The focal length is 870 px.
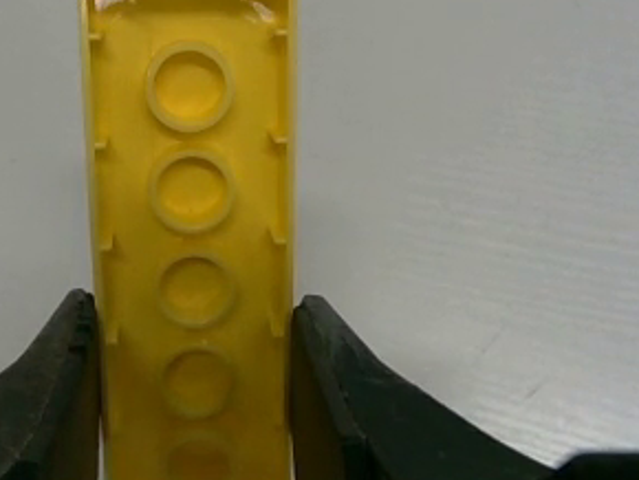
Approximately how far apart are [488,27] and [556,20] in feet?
0.070

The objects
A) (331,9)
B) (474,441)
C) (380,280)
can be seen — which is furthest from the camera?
(331,9)

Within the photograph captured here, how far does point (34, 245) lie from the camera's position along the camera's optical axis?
0.923 ft

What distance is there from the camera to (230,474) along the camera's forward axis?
143 mm

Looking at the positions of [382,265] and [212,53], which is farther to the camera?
[382,265]

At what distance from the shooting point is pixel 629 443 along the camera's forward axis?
0.255 m

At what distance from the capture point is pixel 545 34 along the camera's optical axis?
0.284 m

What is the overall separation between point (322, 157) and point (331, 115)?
0.048ft

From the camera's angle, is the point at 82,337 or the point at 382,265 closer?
the point at 82,337

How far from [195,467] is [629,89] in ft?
0.644

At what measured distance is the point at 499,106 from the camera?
0.280 metres

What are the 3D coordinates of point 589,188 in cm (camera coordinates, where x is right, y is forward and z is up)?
(8.0, 27.2, 1.6)

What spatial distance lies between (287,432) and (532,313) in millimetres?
137

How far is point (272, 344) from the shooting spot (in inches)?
5.62

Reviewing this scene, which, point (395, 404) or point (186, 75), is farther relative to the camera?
point (186, 75)

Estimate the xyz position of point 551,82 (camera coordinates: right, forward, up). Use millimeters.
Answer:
(72, 280, 50)

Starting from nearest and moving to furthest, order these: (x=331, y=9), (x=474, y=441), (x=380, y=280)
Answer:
1. (x=474, y=441)
2. (x=380, y=280)
3. (x=331, y=9)

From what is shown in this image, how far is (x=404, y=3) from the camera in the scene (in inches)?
11.44

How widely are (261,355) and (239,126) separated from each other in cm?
3.7

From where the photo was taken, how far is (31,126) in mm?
291

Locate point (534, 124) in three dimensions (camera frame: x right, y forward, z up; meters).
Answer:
(0.066, 0.278, 0.036)

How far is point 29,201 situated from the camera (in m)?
0.285

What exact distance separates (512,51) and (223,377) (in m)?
0.182
